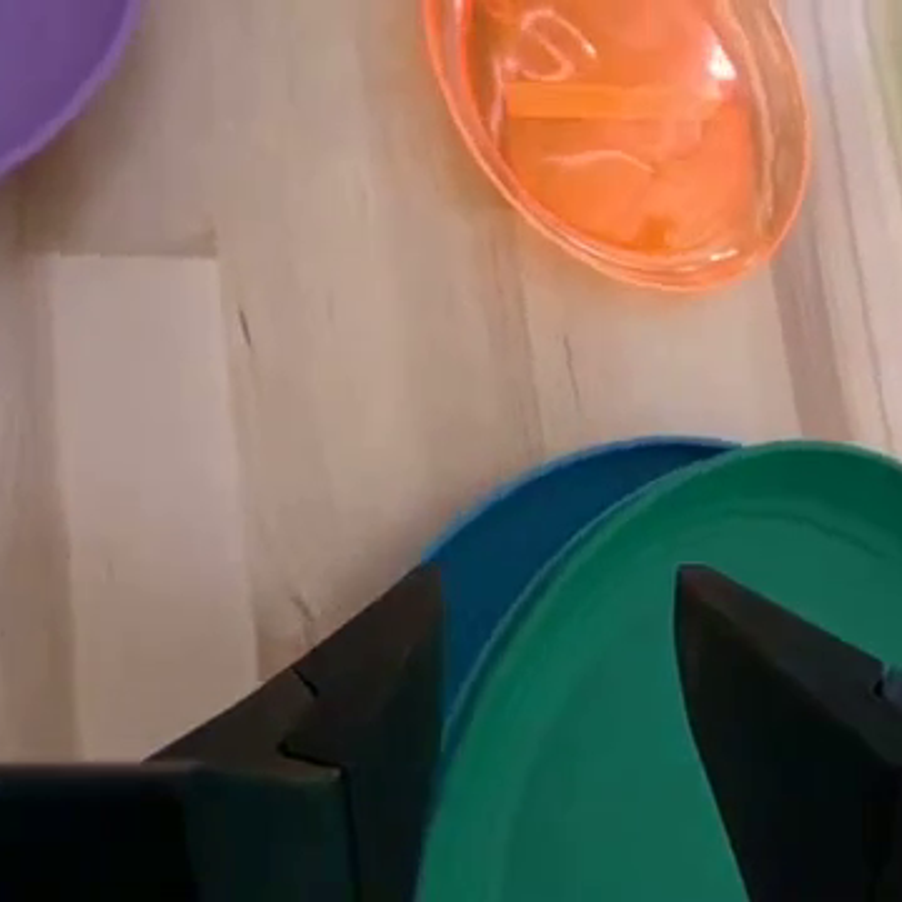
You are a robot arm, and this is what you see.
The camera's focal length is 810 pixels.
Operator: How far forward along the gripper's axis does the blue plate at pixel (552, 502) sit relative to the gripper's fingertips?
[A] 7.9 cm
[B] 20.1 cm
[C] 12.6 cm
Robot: C
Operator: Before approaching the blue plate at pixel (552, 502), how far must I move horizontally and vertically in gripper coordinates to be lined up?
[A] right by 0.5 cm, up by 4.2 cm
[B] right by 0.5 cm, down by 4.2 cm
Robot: B
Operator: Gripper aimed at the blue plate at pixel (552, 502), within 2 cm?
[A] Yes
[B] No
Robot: B
